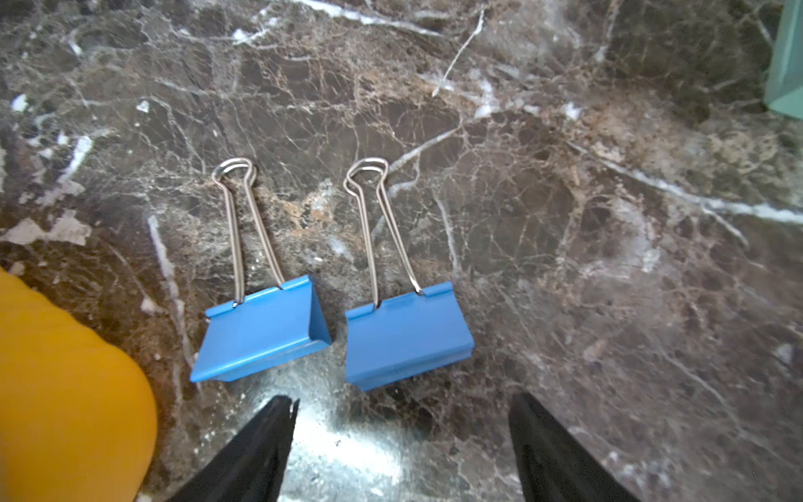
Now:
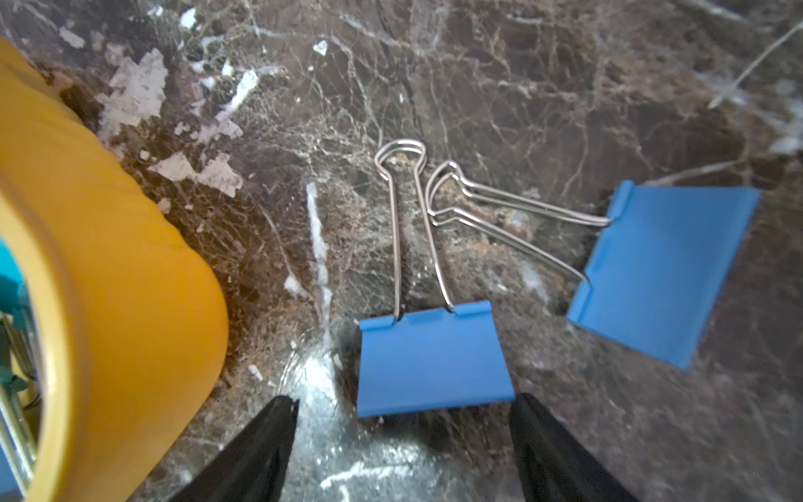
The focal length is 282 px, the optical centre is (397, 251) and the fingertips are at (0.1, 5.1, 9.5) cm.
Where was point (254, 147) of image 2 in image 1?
[97, 198]
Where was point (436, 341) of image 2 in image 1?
[265, 313]
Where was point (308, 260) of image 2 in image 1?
[159, 281]
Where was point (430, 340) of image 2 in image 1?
[260, 314]
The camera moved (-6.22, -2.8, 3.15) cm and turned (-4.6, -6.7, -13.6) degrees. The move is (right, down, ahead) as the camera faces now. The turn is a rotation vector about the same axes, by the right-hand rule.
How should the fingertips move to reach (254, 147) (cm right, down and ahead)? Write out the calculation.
Same point in image 1: (97, 198)
Lens distortion: small
Without the rotation = (97, 198) rotated by (4.6, 6.7, 13.6) degrees = (174, 121)
Shift in x = 174 − 254 = -80 px
Pixels from centre = 174 − 397 = -223 px
Depth = (focal length × move right − pixels from centre × move ahead) ÷ shift = (282 × (-6.22) − (-223) × 3.15) ÷ (-80) = (-1754.04 − (-702.45)) ÷ (-80) = -1051.59 ÷ (-80) = 13.1 cm
Right of the camera ≈ -6.7 cm
Down from the camera ≈ -4.5 cm
Offset = (right, down, depth) − fingertips = (-6.7, -4.5, 13.1) − (0.1, 5.1, 9.5) = (-6.8, -9.6, 3.6) cm
Between the fingers? no
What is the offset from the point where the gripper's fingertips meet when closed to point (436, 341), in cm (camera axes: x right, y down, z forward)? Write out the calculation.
Same point in image 1: (265, 313)
Lens distortion: small
Without the rotation = (265, 313) rotated by (4.6, 6.7, 13.6) degrees = (297, 260)
Shift in x = 297 − 436 = -139 px
Pixels from centre = 297 − 397 = -100 px
Depth = (focal length × move right − pixels from centre × move ahead) ÷ shift = (282 × (-6.22) − (-100) × 3.15) ÷ (-139) = (-1754.04 − (-315)) ÷ (-139) = -1439.04 ÷ (-139) = 10.4 cm
Right of the camera ≈ 1.4 cm
Down from the camera ≈ 3.1 cm
Offset = (right, down, depth) − fingertips = (1.4, 3.1, 10.4) − (0.1, 5.1, 9.5) = (1.3, -2.0, 0.9) cm
Between the fingers? no
